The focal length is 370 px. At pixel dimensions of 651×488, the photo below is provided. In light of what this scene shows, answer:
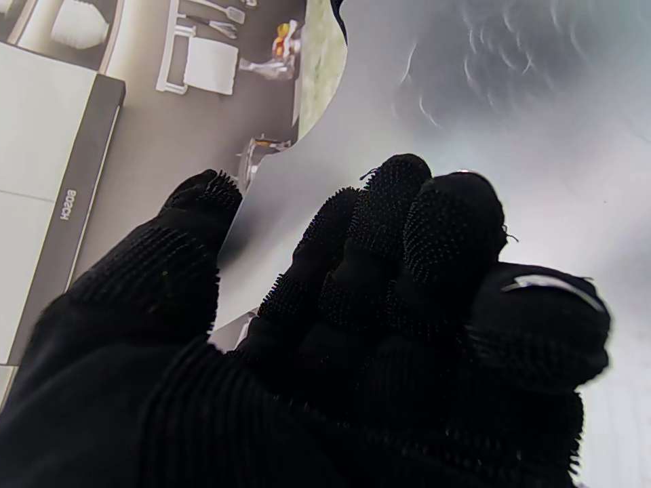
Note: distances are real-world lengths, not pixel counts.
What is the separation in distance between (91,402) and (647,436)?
15.3 centimetres

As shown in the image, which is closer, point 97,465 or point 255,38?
point 97,465

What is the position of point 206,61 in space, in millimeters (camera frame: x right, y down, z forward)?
(-220, -337, 666)

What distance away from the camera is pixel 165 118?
0.627 m

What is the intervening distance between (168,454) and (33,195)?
2.048ft

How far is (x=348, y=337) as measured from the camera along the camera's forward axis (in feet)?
0.303

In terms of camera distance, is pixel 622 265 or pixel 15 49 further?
pixel 15 49

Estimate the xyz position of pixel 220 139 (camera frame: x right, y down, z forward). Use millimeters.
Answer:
(-191, -190, 658)

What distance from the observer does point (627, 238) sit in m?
0.136

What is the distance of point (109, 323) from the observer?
0.192 feet

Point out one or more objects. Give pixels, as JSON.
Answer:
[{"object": "cover", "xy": [480, 122]}]

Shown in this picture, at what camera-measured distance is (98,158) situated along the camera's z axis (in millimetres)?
558

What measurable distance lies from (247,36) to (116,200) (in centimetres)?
40.0

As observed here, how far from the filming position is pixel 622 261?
0.445 feet

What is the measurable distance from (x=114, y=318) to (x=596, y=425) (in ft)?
0.508

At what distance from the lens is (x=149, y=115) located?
617 mm

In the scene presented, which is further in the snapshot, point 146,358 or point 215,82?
point 215,82

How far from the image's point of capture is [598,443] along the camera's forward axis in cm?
13.1
